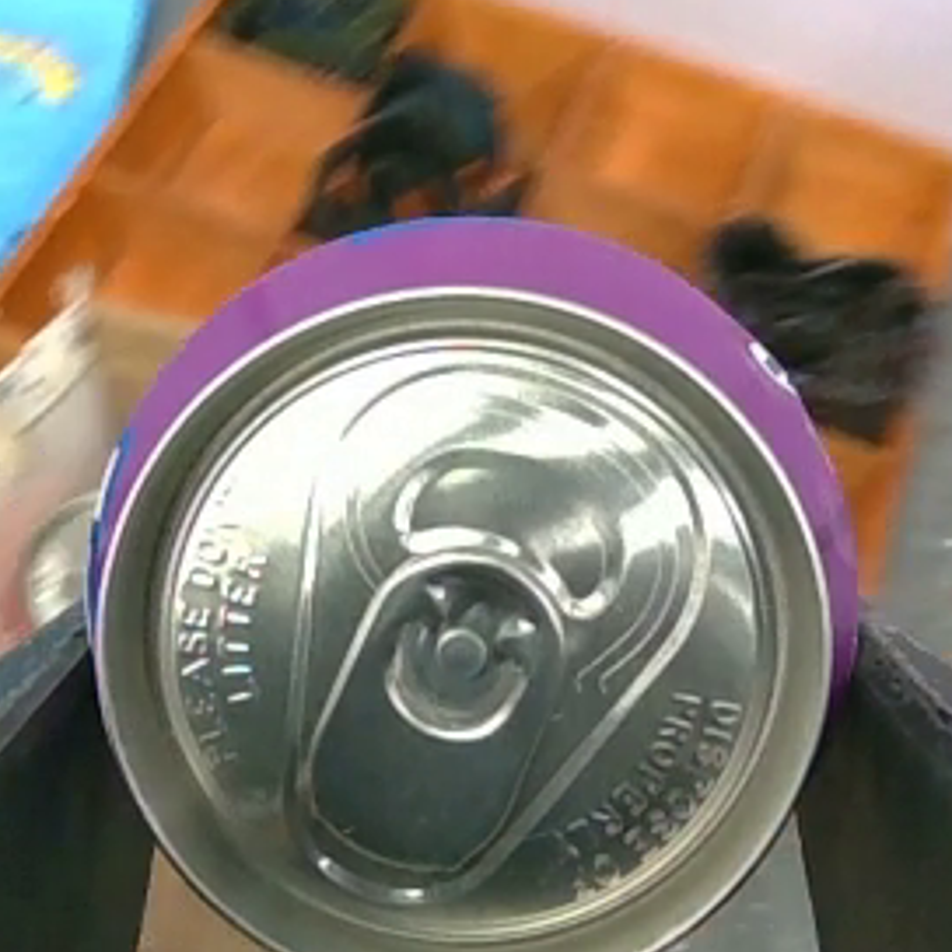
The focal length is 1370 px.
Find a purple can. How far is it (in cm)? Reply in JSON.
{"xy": [474, 575], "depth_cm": 9.9}
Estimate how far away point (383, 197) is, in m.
0.550
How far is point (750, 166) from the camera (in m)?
0.624
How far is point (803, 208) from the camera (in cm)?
63.3
